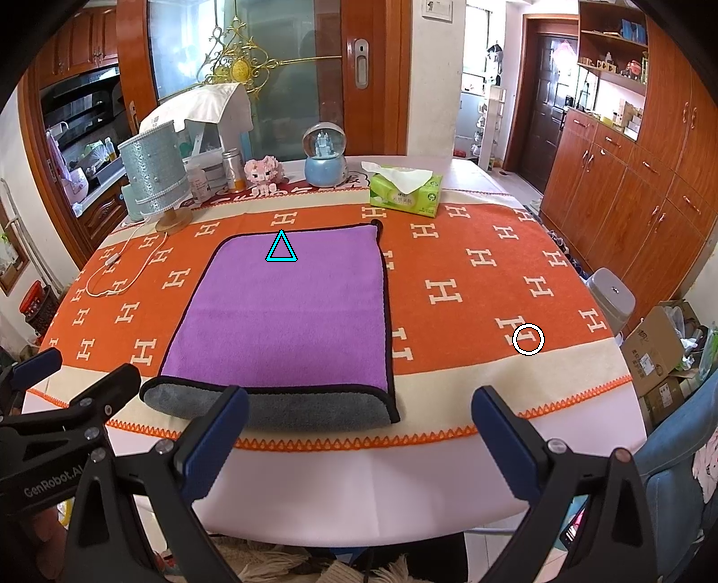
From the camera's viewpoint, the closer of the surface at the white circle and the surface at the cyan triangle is the surface at the white circle.
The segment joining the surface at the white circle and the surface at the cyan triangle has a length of 40.3 cm.
